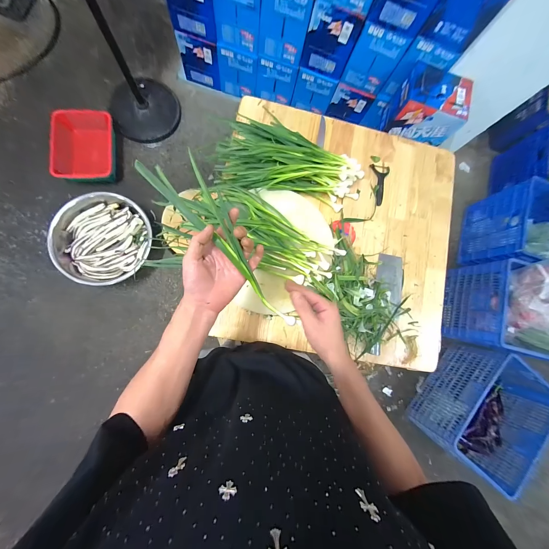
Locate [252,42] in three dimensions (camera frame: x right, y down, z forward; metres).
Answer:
(-0.113, -1.171, 1.191)

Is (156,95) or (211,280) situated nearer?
(211,280)

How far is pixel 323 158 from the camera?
0.680 metres

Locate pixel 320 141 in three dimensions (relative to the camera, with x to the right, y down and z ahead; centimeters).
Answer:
(15.4, -44.4, 78.7)

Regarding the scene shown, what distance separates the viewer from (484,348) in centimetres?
130.4

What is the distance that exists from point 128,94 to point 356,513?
1963 mm

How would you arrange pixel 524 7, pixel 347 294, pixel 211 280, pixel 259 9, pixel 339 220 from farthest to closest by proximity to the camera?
pixel 524 7 > pixel 259 9 > pixel 339 220 > pixel 347 294 > pixel 211 280

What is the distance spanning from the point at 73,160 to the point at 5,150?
0.508 meters

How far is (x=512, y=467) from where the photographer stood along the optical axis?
119.5 cm

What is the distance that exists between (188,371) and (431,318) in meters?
0.760

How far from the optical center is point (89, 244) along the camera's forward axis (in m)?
1.240

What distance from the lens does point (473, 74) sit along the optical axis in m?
1.392

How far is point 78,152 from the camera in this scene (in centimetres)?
130.4

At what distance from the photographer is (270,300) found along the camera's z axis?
66.9 centimetres

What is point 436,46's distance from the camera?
1043 millimetres

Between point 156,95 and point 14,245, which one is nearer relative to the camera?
point 14,245

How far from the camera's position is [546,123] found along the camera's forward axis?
1.500 m

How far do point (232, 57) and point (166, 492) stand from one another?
173.6 cm

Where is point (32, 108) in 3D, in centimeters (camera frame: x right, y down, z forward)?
(-146.9, -100.4, 142.7)

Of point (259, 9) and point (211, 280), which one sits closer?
point (211, 280)

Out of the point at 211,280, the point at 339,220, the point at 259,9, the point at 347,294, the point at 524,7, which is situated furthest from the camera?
the point at 524,7

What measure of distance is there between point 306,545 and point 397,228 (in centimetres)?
80.5

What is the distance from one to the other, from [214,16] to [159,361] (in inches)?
61.11
